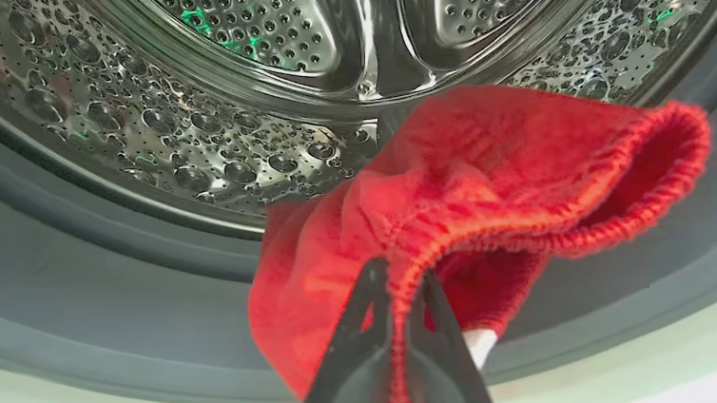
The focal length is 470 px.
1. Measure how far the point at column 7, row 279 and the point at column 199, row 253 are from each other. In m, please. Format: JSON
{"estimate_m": 0.063}
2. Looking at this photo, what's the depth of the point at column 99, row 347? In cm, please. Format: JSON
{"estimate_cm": 14.6}
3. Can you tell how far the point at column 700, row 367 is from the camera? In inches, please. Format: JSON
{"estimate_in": 6.0}
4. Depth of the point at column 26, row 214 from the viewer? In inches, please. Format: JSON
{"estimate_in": 6.2}
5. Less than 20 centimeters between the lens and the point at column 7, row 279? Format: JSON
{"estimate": true}
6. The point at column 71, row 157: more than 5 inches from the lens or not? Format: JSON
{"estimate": true}
